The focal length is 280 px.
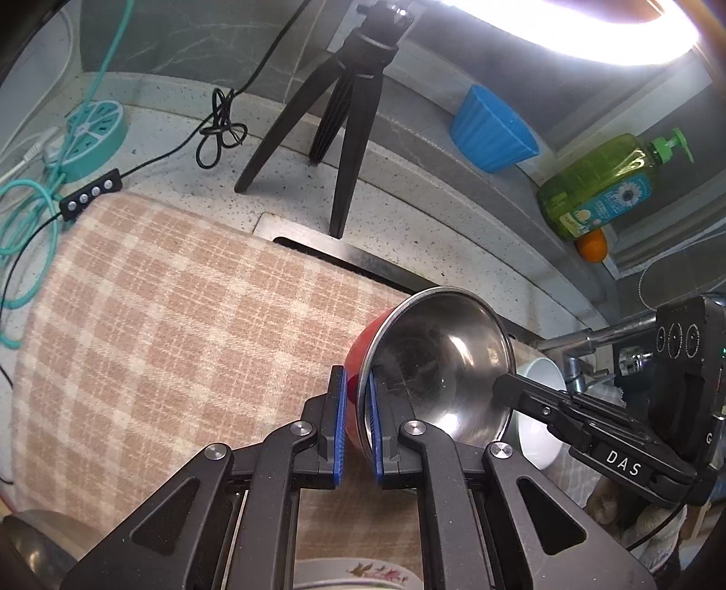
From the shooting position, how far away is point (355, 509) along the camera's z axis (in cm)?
16.6

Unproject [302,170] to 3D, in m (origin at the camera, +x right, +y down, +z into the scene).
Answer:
(-0.061, -0.143, 0.278)

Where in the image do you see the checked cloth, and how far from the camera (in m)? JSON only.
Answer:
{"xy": [182, 327], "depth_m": 0.159}

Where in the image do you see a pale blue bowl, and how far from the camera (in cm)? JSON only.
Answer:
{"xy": [538, 444], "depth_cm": 21.1}

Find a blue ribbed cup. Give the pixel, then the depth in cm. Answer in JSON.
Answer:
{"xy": [490, 127], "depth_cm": 22.4}

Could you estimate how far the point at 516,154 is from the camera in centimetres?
23.8

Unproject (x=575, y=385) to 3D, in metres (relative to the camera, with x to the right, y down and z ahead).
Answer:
(0.293, 0.114, 0.281)

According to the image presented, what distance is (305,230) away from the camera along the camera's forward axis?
10.00 inches

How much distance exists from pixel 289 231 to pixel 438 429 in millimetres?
218

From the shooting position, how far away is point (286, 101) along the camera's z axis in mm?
233

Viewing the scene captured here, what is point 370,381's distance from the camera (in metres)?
0.108

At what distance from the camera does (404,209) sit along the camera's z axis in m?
0.324

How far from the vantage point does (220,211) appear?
225mm

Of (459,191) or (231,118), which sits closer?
(231,118)

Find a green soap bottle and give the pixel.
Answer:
[599, 186]

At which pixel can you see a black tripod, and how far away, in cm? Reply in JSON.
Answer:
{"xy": [336, 127], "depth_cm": 21.6}

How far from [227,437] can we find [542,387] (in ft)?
0.656

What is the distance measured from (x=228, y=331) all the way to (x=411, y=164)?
9.98 inches

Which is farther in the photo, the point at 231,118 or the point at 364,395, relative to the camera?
the point at 231,118

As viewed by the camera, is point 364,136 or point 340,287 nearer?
point 364,136

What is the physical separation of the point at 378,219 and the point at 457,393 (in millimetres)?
207

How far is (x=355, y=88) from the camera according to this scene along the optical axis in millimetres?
137
